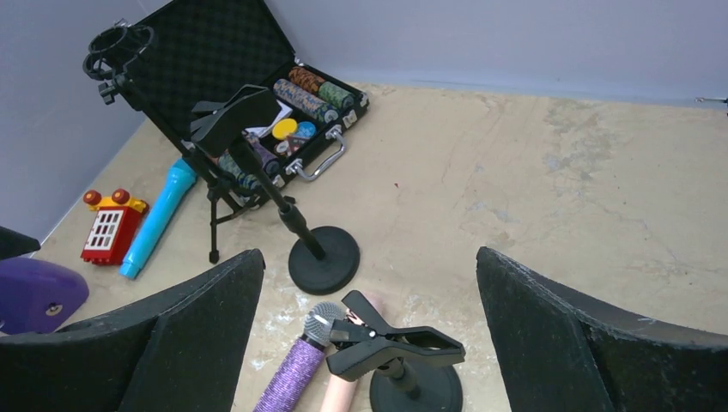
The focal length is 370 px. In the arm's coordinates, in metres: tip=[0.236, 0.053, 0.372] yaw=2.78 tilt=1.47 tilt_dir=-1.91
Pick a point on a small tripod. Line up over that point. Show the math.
Small tripod: at (413, 355)
Spot straight below the gripper: (400, 343)
Gap right in the picture ≈ 0.006 m
Gap up in the picture ≈ -0.005 m
Picture right, in the arm's axes = (cos(yaw), sin(yaw)) = (cos(2.78), sin(2.78)) = (-0.935, 0.354)
Picture up, in the arm's axes = (-sin(yaw), cos(yaw)) = (-0.354, -0.935)
Move = gap right · picture right + gap up · picture up = 0.006 · (-0.935, 0.354) + (-0.005) · (-0.354, -0.935) = (-0.004, 0.007) m
Target = tip + move = (0.236, 0.053) + (-0.004, 0.007) = (0.232, 0.060) m
Length of the move = √((-0.004)² + 0.007²) = 0.008 m
Lined up to begin with (within 0.02 m)? 0.008 < 0.02, so yes
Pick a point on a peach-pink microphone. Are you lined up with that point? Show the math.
Peach-pink microphone: at (340, 390)
Spot straight below the gripper: (400, 343)
Gap right in the picture ≈ -0.110 m
Gap up in the picture ≈ 0.029 m, after correcting for the viewing angle (in raw pixels, the point is below the landing spot)
Picture right, in the arm's axes = (cos(yaw), sin(yaw)) = (cos(2.78), sin(2.78)) = (-0.935, 0.354)
Picture up, in the arm's axes = (-sin(yaw), cos(yaw)) = (-0.354, -0.935)
Move = gap right · picture right + gap up · picture up = -0.110 · (-0.935, 0.354) + 0.029 · (-0.354, -0.935) = (0.093, -0.066) m
Target = tip + move = (0.236, 0.053) + (0.093, -0.066) = (0.329, -0.013) m
Length of the move = √(0.093² + (-0.066)²) = 0.114 m
Lined up (within 0.02 m)? 0.114 ≥ 0.02, so no
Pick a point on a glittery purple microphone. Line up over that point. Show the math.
Glittery purple microphone: at (304, 358)
Spot straight below the gripper: (400, 343)
Gap right in the picture ≈ -0.156 m
Gap up in the picture ≈ 0.066 m, after correcting for the viewing angle (in raw pixels, the point is below the landing spot)
Picture right, in the arm's axes = (cos(yaw), sin(yaw)) = (cos(2.78), sin(2.78)) = (-0.935, 0.354)
Picture up, in the arm's axes = (-sin(yaw), cos(yaw)) = (-0.354, -0.935)
Move = gap right · picture right + gap up · picture up = -0.156 · (-0.935, 0.354) + 0.066 · (-0.354, -0.935) = (0.122, -0.117) m
Target = tip + move = (0.236, 0.053) + (0.122, -0.117) = (0.358, -0.064) m
Length of the move = √(0.122² + (-0.117)²) = 0.169 m
Lined up to begin with (within 0.02 m)? 0.169 ≥ 0.02, so no
